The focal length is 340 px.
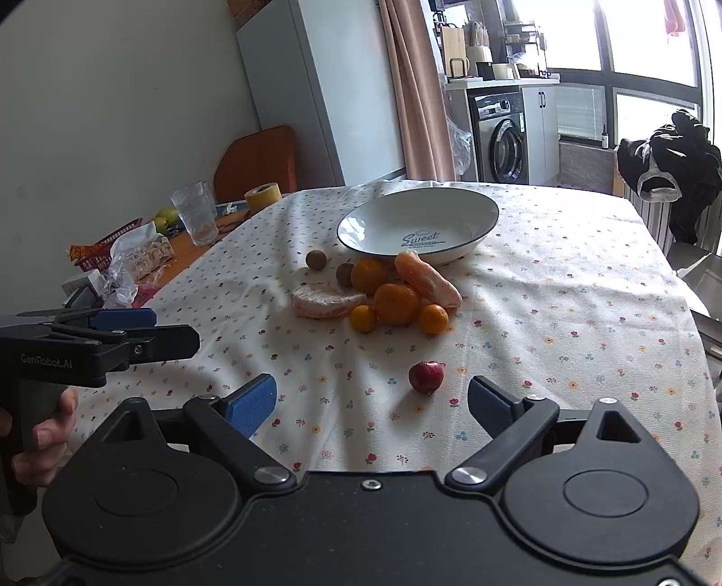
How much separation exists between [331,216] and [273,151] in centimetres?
84.4

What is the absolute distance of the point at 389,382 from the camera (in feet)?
0.839

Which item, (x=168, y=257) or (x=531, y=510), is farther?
(x=168, y=257)

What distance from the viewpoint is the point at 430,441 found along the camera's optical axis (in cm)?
20.5

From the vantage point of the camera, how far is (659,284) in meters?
0.260

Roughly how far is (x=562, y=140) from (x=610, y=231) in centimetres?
257.7

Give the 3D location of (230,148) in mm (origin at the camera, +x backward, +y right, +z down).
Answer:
(-1321, -634, -672)

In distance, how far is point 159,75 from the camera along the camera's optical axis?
0.978 m

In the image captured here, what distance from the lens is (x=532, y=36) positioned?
1.834 meters

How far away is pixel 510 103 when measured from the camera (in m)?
1.660

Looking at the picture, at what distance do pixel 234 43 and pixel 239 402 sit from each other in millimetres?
1683

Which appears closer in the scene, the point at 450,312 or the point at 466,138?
the point at 450,312

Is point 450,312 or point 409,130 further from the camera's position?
point 409,130

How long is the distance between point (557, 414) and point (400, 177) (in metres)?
1.380

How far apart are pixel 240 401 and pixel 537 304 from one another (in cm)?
27.4

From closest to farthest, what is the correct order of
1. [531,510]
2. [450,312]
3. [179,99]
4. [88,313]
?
[531,510] → [88,313] → [450,312] → [179,99]

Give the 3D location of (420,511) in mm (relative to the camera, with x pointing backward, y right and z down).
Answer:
(-48, 8, 36)

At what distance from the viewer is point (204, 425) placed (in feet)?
0.237

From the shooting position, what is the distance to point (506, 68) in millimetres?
1590

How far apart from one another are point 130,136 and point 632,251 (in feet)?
5.230

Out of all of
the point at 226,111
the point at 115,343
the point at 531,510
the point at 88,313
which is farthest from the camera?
the point at 226,111

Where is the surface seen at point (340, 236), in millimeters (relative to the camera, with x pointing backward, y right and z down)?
(-401, -37, -73)

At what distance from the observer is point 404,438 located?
0.694ft
